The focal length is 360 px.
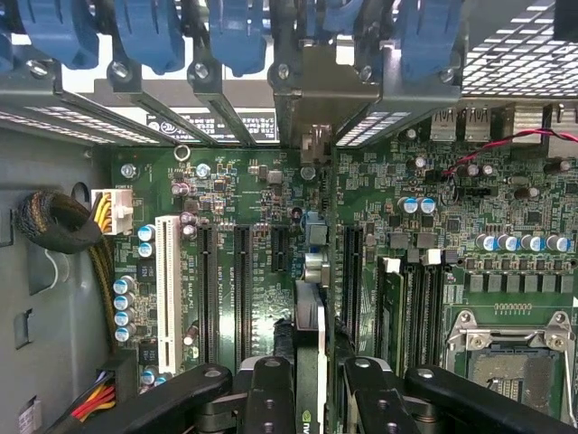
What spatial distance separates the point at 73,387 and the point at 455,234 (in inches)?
8.60

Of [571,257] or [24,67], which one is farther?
[571,257]

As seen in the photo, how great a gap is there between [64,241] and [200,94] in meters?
0.096

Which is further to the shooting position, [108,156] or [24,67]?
[108,156]

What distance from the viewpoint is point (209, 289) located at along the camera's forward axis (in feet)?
0.663

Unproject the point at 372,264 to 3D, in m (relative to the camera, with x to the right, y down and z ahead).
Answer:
(0.048, 0.025, 0.203)

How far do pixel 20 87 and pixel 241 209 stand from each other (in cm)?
12.2

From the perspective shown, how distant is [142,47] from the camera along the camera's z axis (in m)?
0.077

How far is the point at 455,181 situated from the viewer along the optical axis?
0.649 feet

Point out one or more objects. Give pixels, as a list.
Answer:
- thin dark gpu card (311,335)

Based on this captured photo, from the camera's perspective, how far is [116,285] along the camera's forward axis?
0.642 feet

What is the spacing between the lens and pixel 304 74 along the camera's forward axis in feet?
0.288

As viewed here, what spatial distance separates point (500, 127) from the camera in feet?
0.590

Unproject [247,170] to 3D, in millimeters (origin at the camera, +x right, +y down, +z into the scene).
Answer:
(-22, -28, 198)

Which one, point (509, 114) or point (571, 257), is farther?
point (571, 257)

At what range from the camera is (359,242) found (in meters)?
0.195

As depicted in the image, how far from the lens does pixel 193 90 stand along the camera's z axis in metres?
0.090
